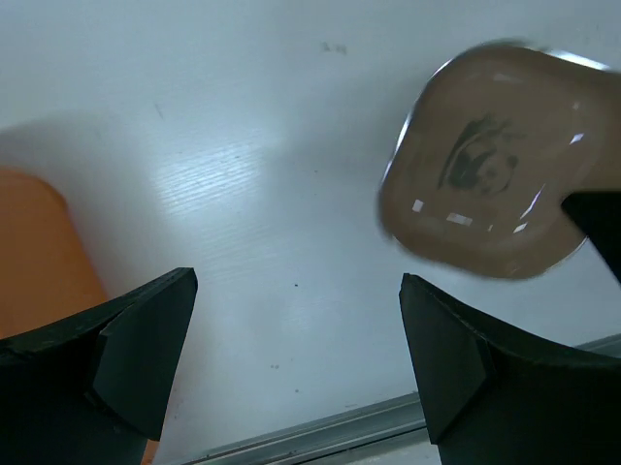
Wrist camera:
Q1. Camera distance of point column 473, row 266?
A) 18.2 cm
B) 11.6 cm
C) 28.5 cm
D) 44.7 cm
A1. C)

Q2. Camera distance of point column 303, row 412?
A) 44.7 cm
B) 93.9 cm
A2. A)

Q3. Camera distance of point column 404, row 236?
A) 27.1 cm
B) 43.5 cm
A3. A)

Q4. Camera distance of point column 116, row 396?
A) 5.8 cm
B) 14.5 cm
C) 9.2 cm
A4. C)

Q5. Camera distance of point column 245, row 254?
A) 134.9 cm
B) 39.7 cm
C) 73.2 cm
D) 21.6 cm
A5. B)

